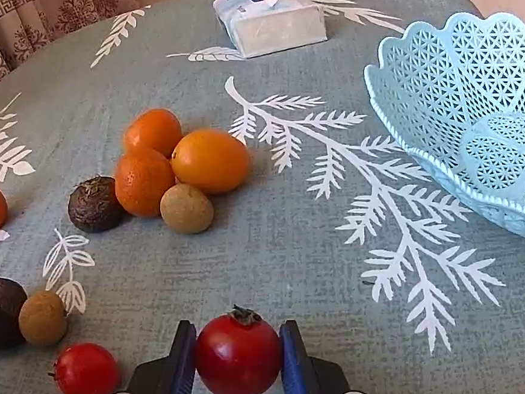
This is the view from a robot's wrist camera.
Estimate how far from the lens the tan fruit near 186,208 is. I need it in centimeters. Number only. 18.7
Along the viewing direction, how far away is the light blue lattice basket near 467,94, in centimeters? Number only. 20.6
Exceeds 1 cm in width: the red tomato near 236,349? Yes
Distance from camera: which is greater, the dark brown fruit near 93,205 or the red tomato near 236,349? dark brown fruit
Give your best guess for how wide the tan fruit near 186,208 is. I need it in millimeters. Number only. 29
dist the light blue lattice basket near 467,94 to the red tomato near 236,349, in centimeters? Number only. 23.2
